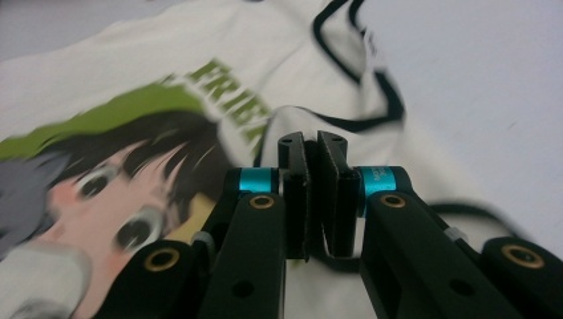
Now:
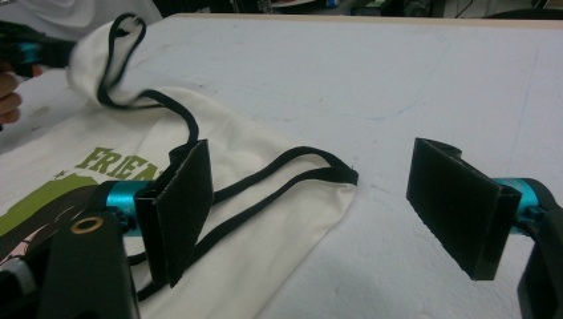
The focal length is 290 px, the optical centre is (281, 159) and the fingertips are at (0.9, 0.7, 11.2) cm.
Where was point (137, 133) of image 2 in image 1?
[267, 57]
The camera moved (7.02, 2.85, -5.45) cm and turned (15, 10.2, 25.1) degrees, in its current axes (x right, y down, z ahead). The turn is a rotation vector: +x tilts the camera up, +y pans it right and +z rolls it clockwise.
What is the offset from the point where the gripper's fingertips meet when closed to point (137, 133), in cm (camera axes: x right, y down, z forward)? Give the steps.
In image 1: (267, 57)
Lens distortion: small
Without the rotation = (267, 57) rotated by (-15, -10.2, -25.1) degrees = (192, 159)
Disparity in x = 192 - 137 = 55 px
Pixels from centre = 192 - 281 = -89 px
Depth = (focal length · move right - pixels from centre · move ahead) / disparity = (290 · 7.02 - (-89) · (-5.45)) / 55 = (2035.8 - 485.05) / 55 = 1550.75 / 55 = 28.2 cm
Right of the camera = (x - centre x) · depth / focal length = (137 - 281) · 28.2 / 290 = -14.0 cm
Down from the camera = (y - centre y) · depth / focal length = (133 - 159) · 28.2 / 290 = -2.5 cm
Offset = (right, down, depth) - fingertips = (-14.0, -2.5, 28.2) - (0.9, 0.7, 11.2) = (-14.9, -3.2, 17.0) cm
Between the fingers? no
